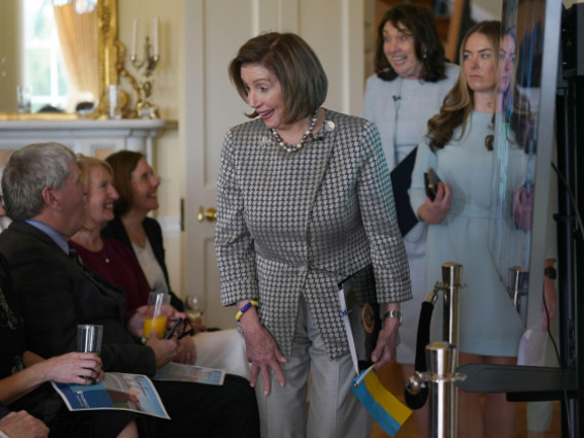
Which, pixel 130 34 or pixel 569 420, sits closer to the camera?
pixel 569 420

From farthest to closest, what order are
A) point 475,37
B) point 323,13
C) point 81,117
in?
point 81,117 → point 323,13 → point 475,37

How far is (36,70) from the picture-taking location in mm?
5955

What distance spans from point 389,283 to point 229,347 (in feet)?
4.32

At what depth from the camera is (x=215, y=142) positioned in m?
4.58

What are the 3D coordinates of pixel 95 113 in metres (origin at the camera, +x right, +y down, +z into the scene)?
(-1.23, -0.66, 5.94)

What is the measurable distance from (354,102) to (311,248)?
98.7 inches

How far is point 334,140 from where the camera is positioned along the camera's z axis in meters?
2.24

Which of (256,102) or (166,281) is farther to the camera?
(166,281)

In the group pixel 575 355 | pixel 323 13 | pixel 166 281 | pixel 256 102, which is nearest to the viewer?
pixel 575 355

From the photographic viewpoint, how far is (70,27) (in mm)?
5996

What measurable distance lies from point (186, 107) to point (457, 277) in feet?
8.61

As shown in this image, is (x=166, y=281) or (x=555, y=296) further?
(x=166, y=281)

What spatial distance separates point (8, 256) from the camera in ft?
8.84

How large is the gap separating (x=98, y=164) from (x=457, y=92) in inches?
52.7

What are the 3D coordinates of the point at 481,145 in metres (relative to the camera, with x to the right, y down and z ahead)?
(0.60, -0.23, 3.00)

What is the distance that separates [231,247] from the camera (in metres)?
2.34

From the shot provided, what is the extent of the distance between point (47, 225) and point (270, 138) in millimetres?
900

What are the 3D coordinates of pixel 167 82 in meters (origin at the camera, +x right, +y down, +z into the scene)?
(-0.80, -0.88, 6.11)

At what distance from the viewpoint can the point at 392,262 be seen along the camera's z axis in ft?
7.53

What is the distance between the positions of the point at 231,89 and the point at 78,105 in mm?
1728

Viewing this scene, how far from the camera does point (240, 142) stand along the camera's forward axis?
7.57 feet

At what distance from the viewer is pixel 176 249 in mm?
6086
